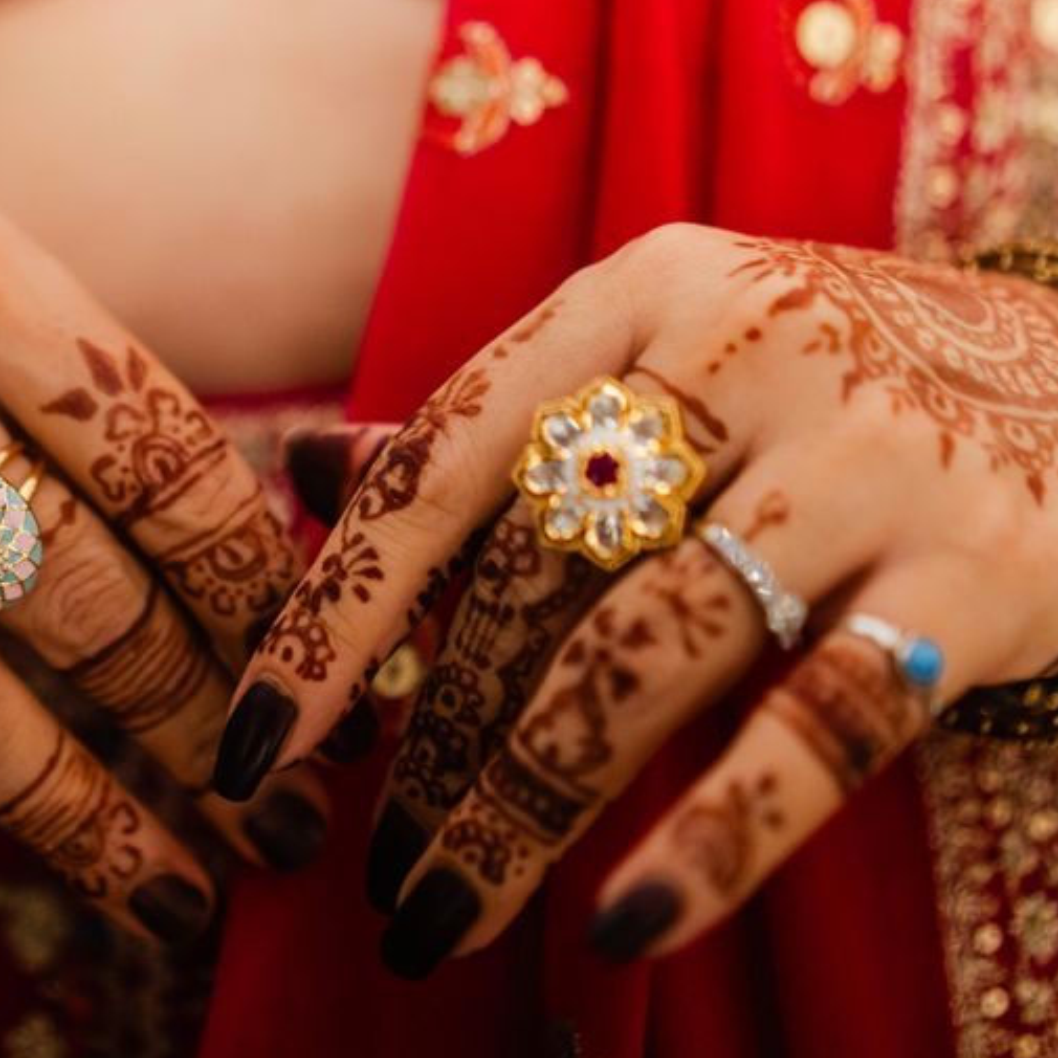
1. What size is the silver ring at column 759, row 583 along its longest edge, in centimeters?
1.8 centimeters
